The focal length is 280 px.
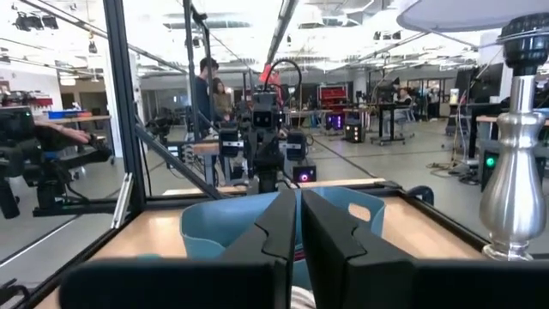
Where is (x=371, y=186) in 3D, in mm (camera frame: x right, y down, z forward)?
(290, 100, 828)

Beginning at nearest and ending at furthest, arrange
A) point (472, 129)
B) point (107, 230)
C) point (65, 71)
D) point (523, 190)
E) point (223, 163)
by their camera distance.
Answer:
point (523, 190) → point (107, 230) → point (223, 163) → point (472, 129) → point (65, 71)

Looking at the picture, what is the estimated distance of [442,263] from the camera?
36 mm

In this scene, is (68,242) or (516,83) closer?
(516,83)

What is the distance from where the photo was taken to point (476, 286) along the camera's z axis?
0.111ft

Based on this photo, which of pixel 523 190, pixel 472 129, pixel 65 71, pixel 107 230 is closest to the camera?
pixel 523 190

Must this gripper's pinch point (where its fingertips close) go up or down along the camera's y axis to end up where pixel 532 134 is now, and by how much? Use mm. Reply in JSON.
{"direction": "up", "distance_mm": 39}

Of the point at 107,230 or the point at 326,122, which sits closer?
the point at 107,230

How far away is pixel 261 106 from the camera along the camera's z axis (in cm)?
61.8

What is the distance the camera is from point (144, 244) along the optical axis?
56.9 cm

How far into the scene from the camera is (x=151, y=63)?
15.265 ft

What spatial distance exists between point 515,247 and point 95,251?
0.685 meters

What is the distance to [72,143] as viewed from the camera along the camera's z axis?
79.6 cm

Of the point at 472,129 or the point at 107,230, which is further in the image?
the point at 472,129

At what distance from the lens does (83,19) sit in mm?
4382

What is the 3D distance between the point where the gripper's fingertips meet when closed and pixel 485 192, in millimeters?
336

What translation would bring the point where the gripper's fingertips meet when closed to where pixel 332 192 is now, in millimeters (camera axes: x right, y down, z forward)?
(94, 52, 387)

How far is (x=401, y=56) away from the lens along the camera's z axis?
4.979m

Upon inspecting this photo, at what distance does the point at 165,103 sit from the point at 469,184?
4670mm

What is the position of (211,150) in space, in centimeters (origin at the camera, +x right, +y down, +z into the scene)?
(-44.8, -1.8, 201.9)

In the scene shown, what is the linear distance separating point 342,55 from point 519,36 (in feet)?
16.573

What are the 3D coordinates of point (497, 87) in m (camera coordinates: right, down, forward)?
(2.943, -0.855, 3.630)

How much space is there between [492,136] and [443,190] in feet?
3.222

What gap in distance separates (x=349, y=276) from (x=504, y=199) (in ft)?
1.163

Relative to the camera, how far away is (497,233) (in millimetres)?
325

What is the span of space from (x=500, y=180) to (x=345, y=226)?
0.345 metres

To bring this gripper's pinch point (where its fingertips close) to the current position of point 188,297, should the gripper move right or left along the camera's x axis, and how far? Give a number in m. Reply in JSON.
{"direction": "left", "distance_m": 0.021}
